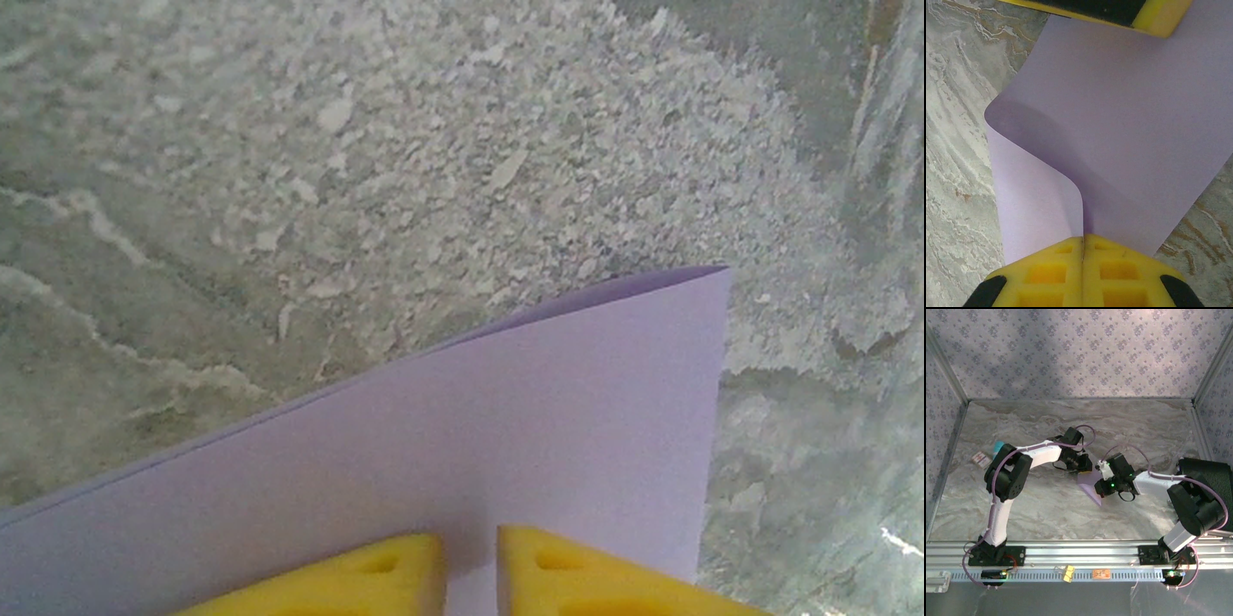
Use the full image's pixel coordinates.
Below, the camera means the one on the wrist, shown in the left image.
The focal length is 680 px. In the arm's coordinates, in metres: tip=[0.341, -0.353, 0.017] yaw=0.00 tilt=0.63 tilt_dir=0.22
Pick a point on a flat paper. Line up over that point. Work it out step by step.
Flat paper: pixel (459, 412)
Going straight down, the gripper lands at: (448, 554)
Gap right in the image ≈ 0.000 m
Gap up in the image ≈ 0.023 m
Image right, in the arm's axes = (cos(yaw), sin(yaw)) = (cos(0.00), sin(0.00)) = (1.000, 0.000)
Image up, in the arm's axes = (-sin(yaw), cos(yaw)) = (0.000, 1.000)
Move = gap right * image right + gap up * image up = 0.000 * (1.000, 0.000) + 0.023 * (0.000, 1.000) = (0.000, 0.023) m
New position = tip + move = (0.341, -0.353) + (0.000, 0.023) = (0.341, -0.330) m
Distance to move = sqrt(0.000^2 + 0.023^2) = 0.023 m
Lined up already (within 0.02 m)? 0.023 >= 0.02, so no
